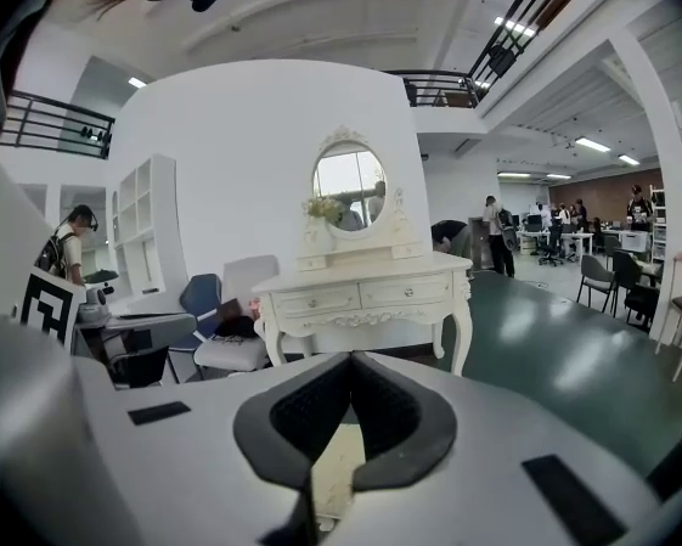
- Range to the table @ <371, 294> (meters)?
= 0.746
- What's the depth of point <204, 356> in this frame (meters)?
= 0.853
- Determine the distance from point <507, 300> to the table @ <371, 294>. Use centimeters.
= 198.8
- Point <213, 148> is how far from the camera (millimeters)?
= 1093
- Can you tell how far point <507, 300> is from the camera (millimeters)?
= 1633
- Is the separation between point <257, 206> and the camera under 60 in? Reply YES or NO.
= YES.
